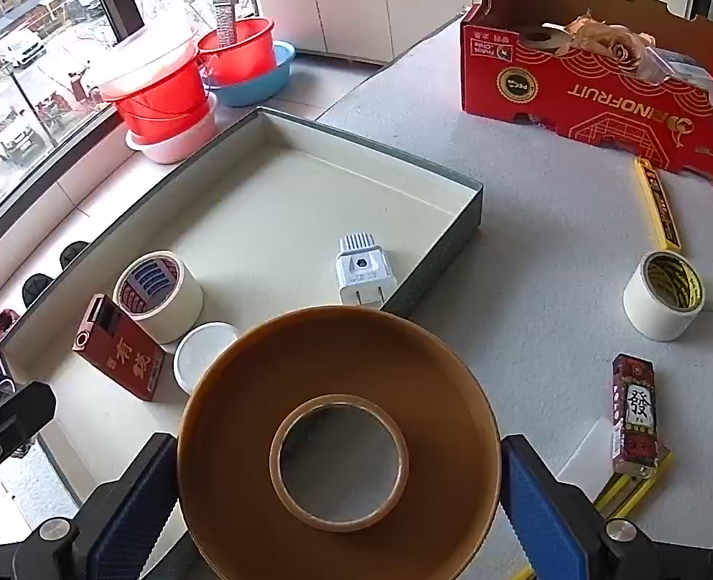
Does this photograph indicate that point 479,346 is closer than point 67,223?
Yes

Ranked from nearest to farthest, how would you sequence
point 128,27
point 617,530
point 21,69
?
1. point 617,530
2. point 21,69
3. point 128,27

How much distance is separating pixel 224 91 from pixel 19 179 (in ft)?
2.54

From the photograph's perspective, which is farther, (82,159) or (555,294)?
(82,159)

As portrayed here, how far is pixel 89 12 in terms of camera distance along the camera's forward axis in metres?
1.07

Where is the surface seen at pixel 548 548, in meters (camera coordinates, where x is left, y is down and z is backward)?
(-0.041, 0.053, -0.074)

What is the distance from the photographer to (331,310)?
0.12 m

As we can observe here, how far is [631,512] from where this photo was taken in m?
0.17

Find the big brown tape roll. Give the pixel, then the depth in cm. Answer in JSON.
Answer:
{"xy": [220, 473], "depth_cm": 10.2}

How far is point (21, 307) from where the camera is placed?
1.05 metres

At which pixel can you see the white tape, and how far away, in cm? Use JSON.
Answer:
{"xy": [180, 294], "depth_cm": 24.4}

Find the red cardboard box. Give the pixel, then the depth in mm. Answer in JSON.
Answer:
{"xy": [620, 100], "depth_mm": 279}

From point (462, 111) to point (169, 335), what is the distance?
30.4 cm

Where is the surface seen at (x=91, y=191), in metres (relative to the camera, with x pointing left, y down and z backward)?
(0.920, -0.360, -1.325)

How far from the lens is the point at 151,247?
1.017 feet

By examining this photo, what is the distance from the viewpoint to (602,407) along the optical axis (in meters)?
0.20

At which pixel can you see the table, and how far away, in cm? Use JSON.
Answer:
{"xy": [513, 294], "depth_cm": 25.3}

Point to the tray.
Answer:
(466, 200)

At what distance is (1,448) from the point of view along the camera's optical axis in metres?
0.11

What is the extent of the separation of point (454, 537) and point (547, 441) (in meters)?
0.13

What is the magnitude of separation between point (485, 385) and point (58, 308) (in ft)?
0.95

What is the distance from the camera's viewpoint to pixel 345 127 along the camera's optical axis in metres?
0.37

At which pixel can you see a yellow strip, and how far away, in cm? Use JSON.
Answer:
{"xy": [656, 208], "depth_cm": 26.9}
